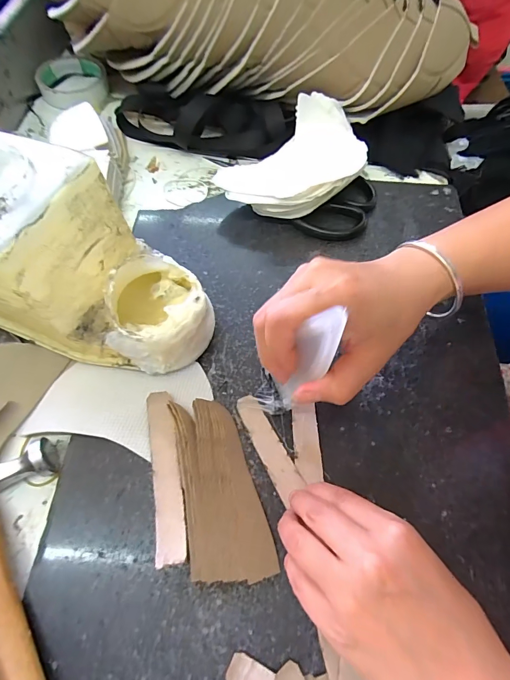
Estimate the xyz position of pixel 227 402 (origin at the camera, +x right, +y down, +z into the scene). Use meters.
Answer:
(-0.022, 0.050, 0.299)

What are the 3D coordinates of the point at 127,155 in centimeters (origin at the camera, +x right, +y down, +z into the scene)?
(-15.2, -22.0, 44.9)

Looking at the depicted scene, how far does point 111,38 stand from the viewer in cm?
42.0

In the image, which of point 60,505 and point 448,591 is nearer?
point 448,591

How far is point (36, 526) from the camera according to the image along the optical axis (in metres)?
0.268

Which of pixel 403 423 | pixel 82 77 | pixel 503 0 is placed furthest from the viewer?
pixel 503 0

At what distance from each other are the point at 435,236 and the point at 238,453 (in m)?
0.216

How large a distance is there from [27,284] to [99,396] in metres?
0.101

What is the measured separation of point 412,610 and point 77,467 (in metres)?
0.228

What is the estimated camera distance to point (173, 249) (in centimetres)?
36.9

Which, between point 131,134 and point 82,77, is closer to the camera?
point 131,134

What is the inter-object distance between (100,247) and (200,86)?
30.5 cm

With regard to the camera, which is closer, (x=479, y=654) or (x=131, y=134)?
(x=479, y=654)

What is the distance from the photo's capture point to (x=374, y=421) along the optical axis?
0.299 meters

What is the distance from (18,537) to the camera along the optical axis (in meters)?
0.265

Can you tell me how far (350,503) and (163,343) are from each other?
6.36 inches

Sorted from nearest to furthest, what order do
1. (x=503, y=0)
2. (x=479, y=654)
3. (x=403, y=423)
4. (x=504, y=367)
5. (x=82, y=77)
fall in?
(x=479, y=654), (x=403, y=423), (x=504, y=367), (x=82, y=77), (x=503, y=0)

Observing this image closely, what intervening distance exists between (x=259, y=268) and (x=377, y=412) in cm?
16.9

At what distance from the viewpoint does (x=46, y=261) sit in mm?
241

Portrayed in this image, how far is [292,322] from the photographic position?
0.198 metres

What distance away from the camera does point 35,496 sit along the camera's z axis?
10.93 inches

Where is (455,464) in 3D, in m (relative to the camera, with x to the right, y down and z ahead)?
(0.152, 0.094, 0.283)

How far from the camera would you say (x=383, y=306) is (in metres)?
0.211
